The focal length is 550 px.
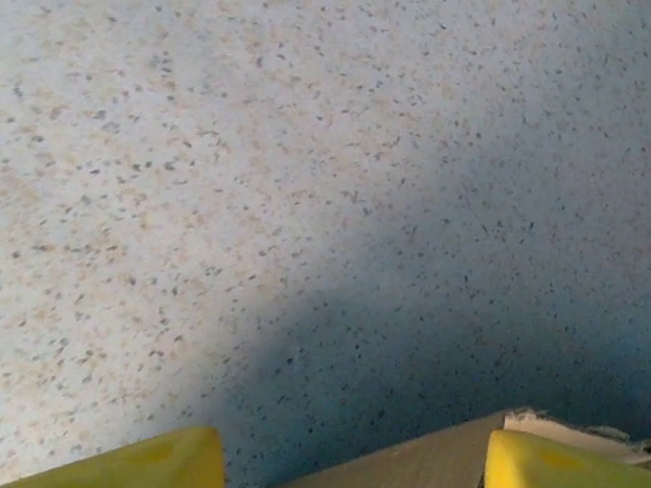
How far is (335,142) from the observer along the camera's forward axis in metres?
0.25

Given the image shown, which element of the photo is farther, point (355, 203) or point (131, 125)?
point (355, 203)

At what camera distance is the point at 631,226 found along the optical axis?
0.37 meters

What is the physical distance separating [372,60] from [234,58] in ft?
0.22

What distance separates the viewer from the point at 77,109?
0.20 meters

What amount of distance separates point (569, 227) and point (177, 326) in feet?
0.81

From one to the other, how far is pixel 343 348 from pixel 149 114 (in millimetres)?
137

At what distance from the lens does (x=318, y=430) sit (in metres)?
0.27

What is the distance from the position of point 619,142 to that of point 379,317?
21.2 cm

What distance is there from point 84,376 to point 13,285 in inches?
1.68

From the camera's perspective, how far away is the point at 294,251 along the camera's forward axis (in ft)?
0.82

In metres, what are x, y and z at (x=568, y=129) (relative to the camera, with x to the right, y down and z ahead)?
(0.148, -0.069, 0.331)

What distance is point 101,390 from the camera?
215 millimetres

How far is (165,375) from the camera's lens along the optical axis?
0.744ft

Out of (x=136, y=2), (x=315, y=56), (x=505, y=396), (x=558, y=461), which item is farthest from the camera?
(x=505, y=396)

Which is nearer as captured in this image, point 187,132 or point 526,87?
point 187,132

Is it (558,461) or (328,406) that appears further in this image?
(328,406)

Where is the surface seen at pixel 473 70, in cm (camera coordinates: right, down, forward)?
(7.8, -9.1, 28.8)

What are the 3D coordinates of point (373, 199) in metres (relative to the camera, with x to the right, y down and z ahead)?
(0.023, -0.021, 0.267)

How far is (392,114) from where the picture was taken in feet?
0.88

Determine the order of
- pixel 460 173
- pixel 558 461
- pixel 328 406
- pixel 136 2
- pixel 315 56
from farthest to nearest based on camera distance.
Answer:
pixel 460 173, pixel 328 406, pixel 315 56, pixel 136 2, pixel 558 461

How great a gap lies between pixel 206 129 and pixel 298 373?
0.12 m

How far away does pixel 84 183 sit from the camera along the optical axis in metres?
0.20
